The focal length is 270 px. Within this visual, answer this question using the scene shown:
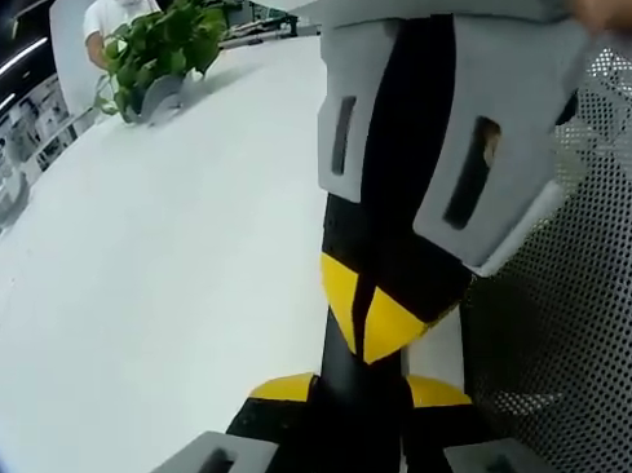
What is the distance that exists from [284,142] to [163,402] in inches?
10.65

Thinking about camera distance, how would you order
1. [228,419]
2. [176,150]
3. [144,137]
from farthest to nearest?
[144,137] → [176,150] → [228,419]

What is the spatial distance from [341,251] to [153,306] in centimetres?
15.5

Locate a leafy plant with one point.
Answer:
(167, 44)

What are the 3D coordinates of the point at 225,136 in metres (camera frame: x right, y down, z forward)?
(-0.124, -0.131, 0.334)

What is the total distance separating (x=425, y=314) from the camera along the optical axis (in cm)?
6.7

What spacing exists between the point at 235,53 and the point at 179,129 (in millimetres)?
940

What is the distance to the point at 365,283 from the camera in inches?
3.43

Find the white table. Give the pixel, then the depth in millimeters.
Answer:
(167, 295), 173 millimeters

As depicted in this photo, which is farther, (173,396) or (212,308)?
(212,308)

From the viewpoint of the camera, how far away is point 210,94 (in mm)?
517

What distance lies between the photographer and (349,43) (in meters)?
0.071

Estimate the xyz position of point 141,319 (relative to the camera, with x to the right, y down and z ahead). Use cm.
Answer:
(-12.8, 5.7, 16.1)

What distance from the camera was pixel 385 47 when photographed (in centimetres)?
6.2

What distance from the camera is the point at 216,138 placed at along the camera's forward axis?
332 millimetres

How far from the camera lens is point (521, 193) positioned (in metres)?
0.042

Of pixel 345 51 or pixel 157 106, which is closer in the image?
pixel 345 51

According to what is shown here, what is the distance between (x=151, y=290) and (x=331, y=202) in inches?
6.46

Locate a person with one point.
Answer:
[123, 5]

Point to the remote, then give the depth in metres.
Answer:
(358, 425), 0.090 metres

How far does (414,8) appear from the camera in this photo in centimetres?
4.9
